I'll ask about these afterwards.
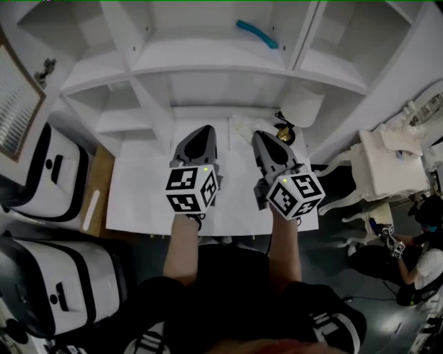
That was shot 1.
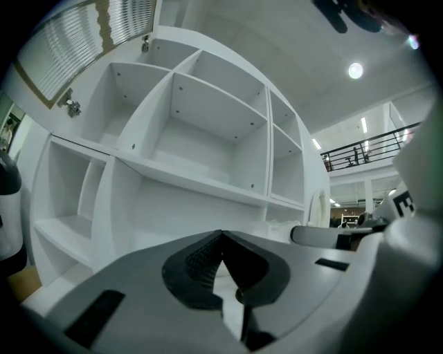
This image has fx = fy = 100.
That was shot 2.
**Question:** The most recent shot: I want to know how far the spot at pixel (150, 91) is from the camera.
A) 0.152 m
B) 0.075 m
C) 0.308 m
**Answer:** C) 0.308 m

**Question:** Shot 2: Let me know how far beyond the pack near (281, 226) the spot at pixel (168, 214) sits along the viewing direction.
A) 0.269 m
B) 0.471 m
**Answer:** A) 0.269 m

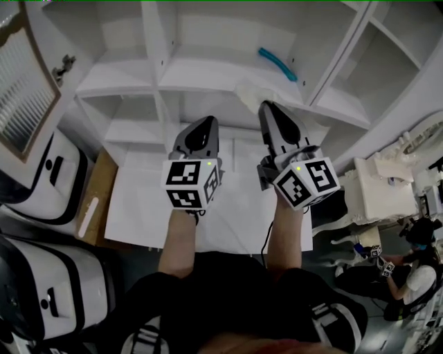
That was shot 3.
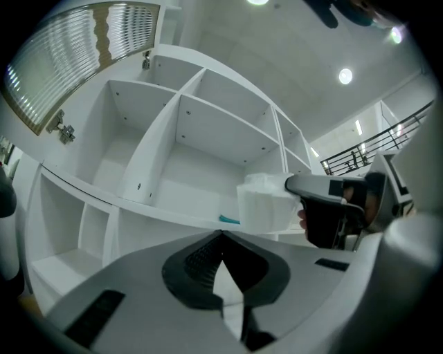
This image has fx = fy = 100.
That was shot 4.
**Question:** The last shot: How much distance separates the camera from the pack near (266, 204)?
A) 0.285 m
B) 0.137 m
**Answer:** B) 0.137 m

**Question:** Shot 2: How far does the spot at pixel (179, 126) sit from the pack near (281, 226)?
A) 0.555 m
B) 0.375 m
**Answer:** A) 0.555 m

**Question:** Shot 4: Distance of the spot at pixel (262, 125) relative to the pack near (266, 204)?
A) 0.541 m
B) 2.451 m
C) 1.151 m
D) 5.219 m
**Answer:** A) 0.541 m

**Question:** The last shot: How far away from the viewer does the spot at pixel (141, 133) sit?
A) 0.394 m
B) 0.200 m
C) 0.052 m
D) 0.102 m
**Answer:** A) 0.394 m

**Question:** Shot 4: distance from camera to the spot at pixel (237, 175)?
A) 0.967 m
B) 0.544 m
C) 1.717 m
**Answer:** B) 0.544 m

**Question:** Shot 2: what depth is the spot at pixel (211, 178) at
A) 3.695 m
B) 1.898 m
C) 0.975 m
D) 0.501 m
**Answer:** D) 0.501 m

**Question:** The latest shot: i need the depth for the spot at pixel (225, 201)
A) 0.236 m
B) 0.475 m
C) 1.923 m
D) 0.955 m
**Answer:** B) 0.475 m

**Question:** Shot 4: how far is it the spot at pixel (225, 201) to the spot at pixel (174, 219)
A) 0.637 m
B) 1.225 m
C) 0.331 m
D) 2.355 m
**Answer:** C) 0.331 m

